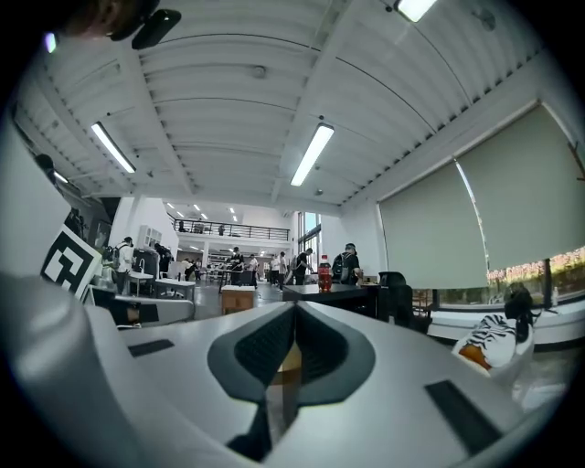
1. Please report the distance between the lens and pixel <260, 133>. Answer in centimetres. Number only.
159.7
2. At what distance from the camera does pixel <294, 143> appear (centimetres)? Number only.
177.2
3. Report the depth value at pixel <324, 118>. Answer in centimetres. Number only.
137.8
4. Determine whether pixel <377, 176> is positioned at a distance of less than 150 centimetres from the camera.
No.
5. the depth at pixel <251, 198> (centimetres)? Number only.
301.8
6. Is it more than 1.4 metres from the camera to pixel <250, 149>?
Yes.
